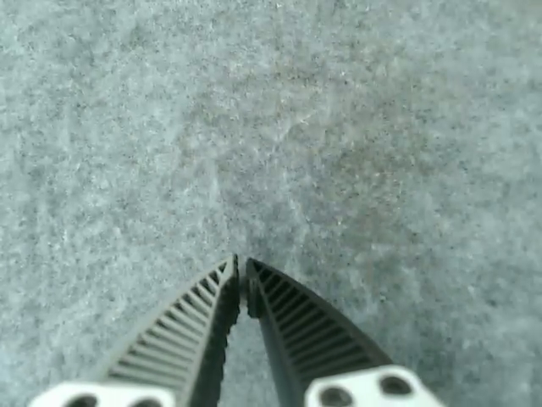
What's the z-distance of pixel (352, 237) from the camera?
Approx. 15.5 centimetres.
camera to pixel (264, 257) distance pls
Approx. 15.5 centimetres.
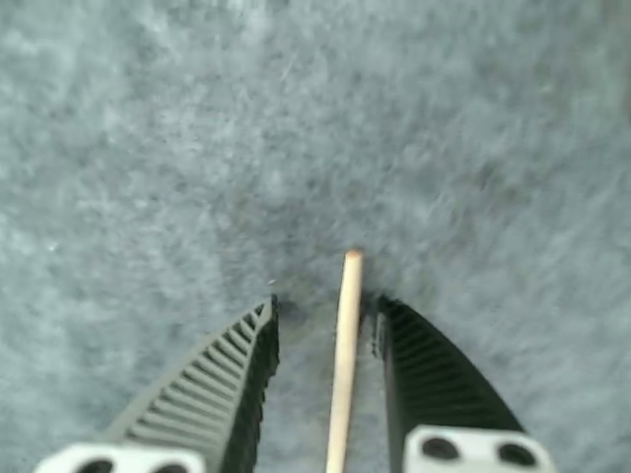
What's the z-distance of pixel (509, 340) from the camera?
Approx. 12.9 centimetres.
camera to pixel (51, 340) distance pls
Approx. 12.5 centimetres.
